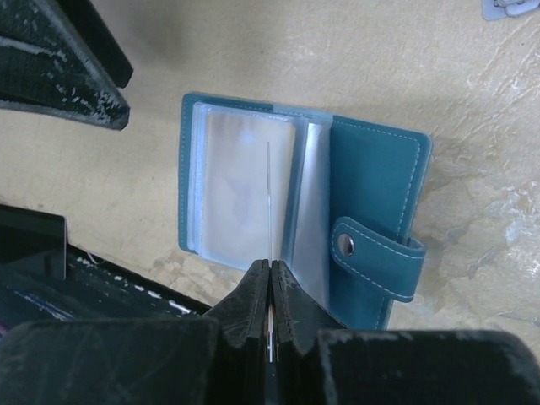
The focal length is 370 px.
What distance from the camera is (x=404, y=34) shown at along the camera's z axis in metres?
0.171

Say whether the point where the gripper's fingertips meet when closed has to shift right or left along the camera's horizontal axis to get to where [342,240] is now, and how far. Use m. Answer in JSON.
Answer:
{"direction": "right", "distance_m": 0.031}

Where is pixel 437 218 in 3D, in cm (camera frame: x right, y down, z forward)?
(8.6, 0.8, 18.6)

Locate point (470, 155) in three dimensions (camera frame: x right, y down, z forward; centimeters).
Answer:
(9.6, -2.2, 17.3)

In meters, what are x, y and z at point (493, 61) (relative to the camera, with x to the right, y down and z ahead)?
(0.099, -0.063, 0.161)

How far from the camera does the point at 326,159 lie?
0.580ft

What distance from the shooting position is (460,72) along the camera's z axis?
0.546 feet

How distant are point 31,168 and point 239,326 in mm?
290

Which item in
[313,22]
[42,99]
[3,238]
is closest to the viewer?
[42,99]

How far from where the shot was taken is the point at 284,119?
18.8 centimetres

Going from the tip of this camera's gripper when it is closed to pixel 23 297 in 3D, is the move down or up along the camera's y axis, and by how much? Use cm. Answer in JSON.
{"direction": "down", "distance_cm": 5.9}

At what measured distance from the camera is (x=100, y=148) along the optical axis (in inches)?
10.30

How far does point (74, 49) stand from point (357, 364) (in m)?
0.147

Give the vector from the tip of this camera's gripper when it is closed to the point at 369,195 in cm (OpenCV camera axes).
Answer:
(4.2, -3.1, 0.8)

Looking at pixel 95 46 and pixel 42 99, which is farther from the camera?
pixel 95 46

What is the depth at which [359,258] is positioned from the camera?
0.153 metres

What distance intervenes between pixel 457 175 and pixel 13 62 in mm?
192

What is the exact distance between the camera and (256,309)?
9.0 cm

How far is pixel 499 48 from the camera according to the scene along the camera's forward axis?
0.159 metres

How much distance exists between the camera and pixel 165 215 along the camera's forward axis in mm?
254

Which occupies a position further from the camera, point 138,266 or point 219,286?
point 138,266

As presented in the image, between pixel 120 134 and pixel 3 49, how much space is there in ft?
0.411

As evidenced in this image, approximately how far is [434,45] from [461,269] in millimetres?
112

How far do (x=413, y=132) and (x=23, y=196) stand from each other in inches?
12.34

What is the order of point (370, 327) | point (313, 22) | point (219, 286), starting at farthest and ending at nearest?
point (219, 286) > point (313, 22) > point (370, 327)

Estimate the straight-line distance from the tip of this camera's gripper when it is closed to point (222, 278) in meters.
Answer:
0.109

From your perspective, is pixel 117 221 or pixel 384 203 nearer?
pixel 384 203
